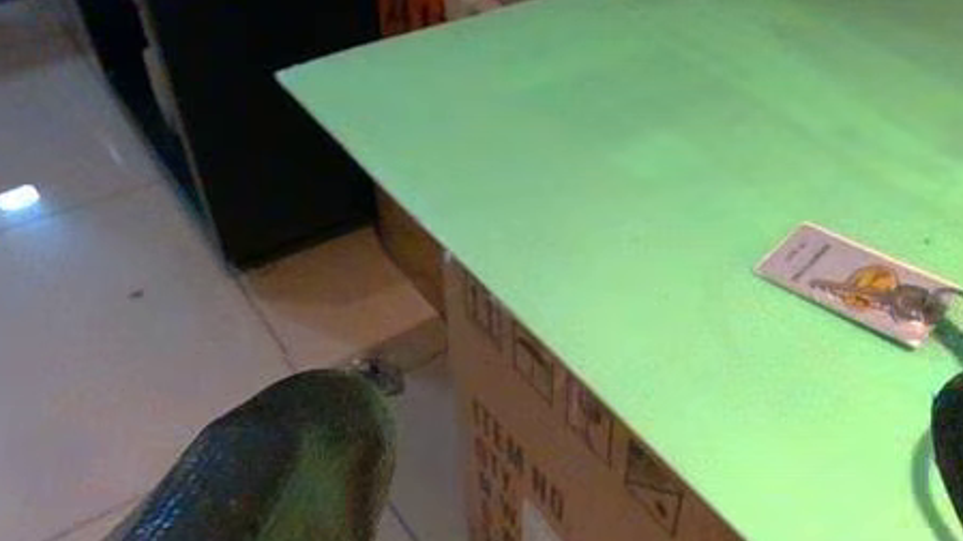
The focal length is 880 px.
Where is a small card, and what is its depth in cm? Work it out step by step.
Pixel: (893, 299)
Endpoints: (781, 245), (938, 319)
Size in pixels = sqrt((938 - 781)^2 + (319 - 245)^2) = 174 px
Real size ≈ 7.7 cm
Depth = focal length * real size / size in pixels = 880 * 7.7 / 174 = 38.9 cm
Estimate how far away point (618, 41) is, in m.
0.56
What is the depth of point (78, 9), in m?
1.15
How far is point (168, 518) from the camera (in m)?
0.07
